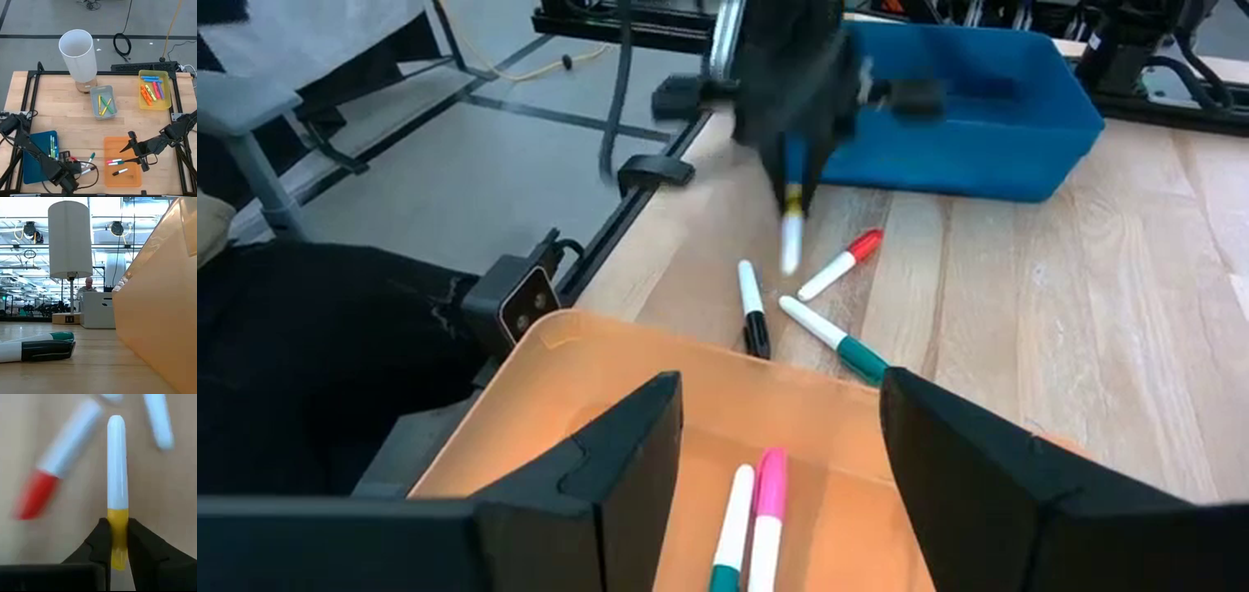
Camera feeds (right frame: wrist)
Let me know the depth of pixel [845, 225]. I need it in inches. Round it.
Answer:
Around 16 in.
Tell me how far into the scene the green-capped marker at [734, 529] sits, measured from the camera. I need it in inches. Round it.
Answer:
Around 10 in.
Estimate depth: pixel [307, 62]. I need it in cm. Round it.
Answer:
Around 183 cm.
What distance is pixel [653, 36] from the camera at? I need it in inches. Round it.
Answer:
Around 25 in.
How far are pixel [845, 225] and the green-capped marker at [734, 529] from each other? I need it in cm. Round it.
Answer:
Around 25 cm.
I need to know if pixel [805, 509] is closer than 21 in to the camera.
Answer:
Yep.
